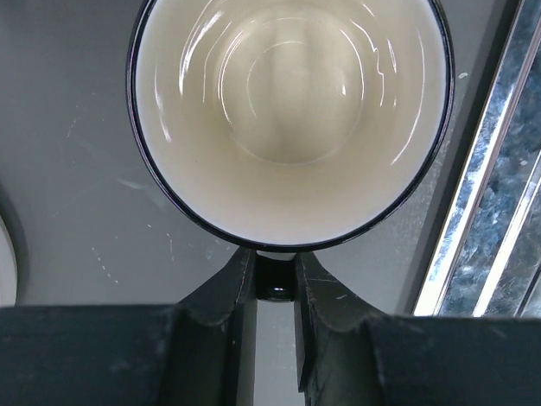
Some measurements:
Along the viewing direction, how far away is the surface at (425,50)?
Roughly 9.6 centimetres from the viewpoint.

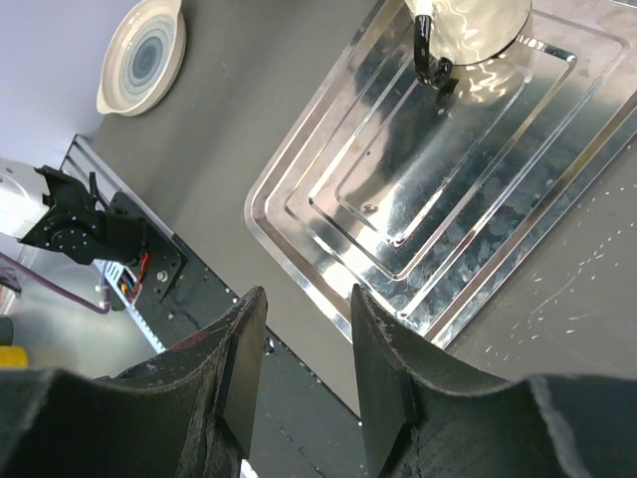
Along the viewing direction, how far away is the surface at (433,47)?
Roughly 32.1 centimetres from the viewpoint.

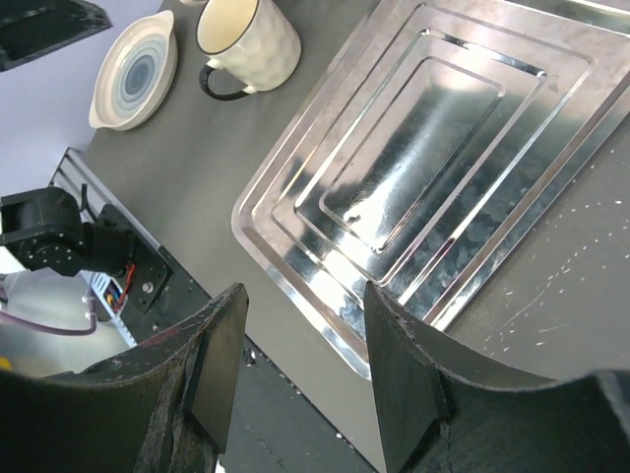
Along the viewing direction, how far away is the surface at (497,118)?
Roughly 31.4 centimetres from the viewpoint.

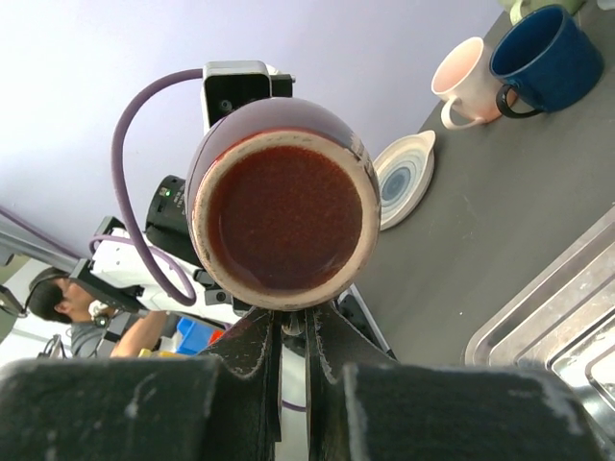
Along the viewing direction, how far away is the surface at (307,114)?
Roughly 9.3 centimetres from the viewpoint.

